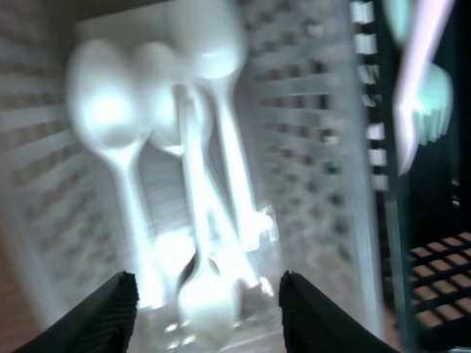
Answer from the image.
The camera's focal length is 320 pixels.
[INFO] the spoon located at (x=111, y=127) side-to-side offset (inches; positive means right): -2.1
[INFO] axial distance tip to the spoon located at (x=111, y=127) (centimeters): 10.6
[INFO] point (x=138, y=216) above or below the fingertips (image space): above
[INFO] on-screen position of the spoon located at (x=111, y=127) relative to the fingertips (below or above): above
